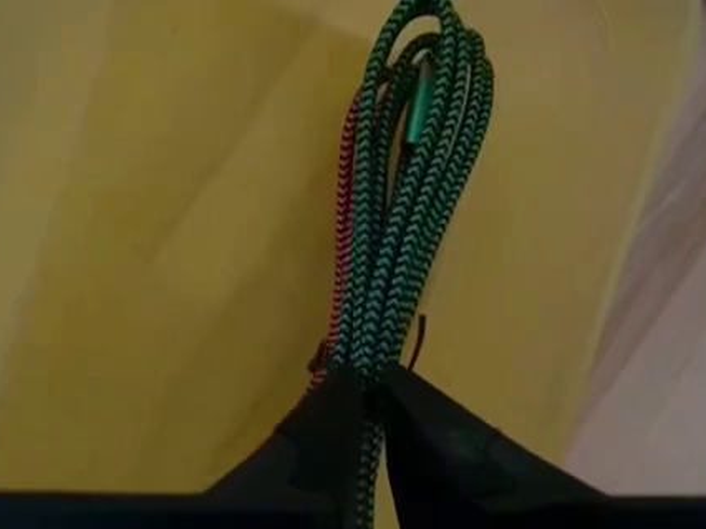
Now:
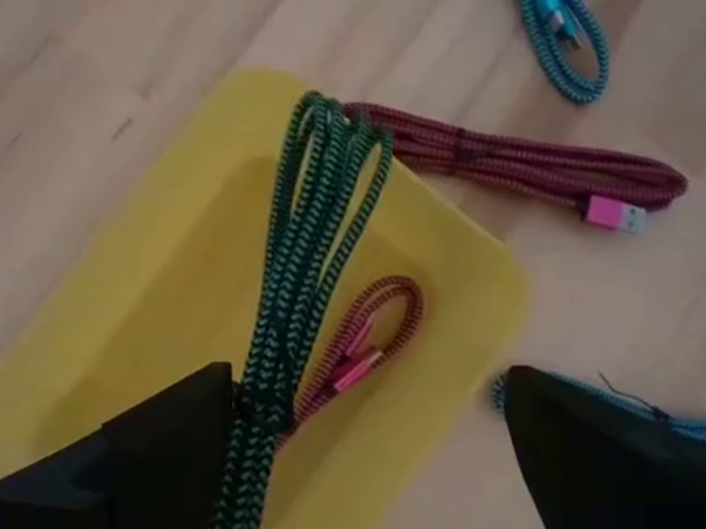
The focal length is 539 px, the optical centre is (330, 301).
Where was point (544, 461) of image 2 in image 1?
on the gripper
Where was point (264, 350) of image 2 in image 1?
moved
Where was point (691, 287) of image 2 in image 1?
out of view
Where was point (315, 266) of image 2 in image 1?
moved
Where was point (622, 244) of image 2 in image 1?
out of view
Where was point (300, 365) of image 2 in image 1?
moved
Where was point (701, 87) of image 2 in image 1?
out of view
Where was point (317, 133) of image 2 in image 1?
moved
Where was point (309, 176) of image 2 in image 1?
moved
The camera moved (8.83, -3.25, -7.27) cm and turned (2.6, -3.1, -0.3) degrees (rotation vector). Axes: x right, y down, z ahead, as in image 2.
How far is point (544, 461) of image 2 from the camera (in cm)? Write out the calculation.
Match in image 1: it moves with the camera, so can't triangulate
Depth by eye ~ 9.2 cm
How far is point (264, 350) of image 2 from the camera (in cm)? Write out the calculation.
Match in image 1: it moved, so can't triangulate
Depth by eye ~ 11.1 cm
